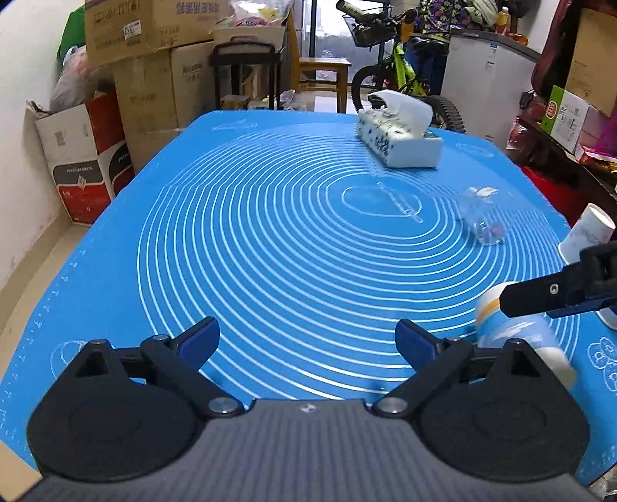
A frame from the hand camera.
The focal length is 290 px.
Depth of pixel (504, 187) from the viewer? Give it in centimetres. Estimated at 38.7 centimetres.
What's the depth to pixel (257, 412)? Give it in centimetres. 5.7 centimetres from the camera.
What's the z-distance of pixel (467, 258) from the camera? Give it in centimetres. Roughly 26.1 centimetres from the viewpoint.
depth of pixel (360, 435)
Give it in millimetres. 50 millimetres from the camera.
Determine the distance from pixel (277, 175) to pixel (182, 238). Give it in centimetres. roughly 15.1 centimetres
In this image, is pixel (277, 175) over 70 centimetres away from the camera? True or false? False.
